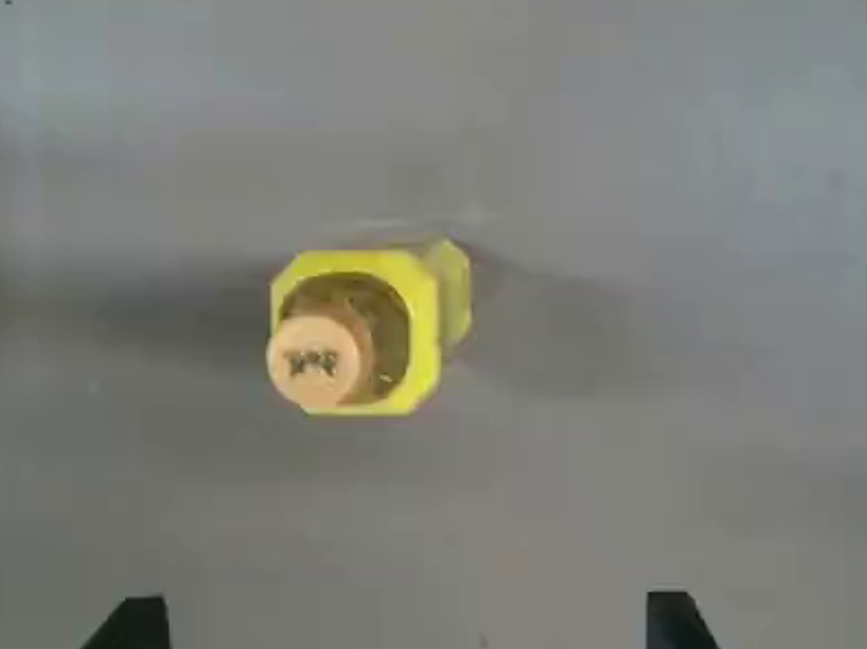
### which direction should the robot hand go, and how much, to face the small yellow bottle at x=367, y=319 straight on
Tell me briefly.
Roughly 0.9in to the left and 1.4in up.

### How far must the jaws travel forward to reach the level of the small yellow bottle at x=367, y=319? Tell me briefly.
Roughly 5.1in.

